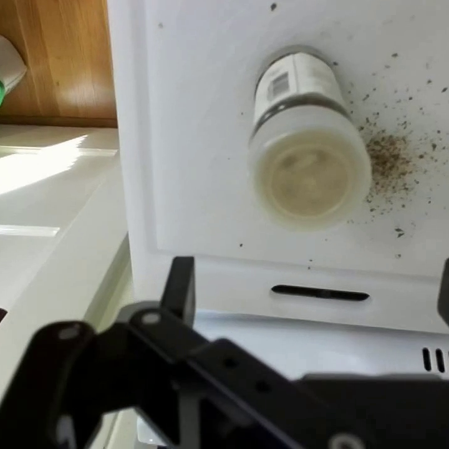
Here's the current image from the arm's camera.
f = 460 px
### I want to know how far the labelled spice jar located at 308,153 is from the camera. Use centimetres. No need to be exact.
16 centimetres

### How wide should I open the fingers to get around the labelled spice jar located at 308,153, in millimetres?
39 millimetres

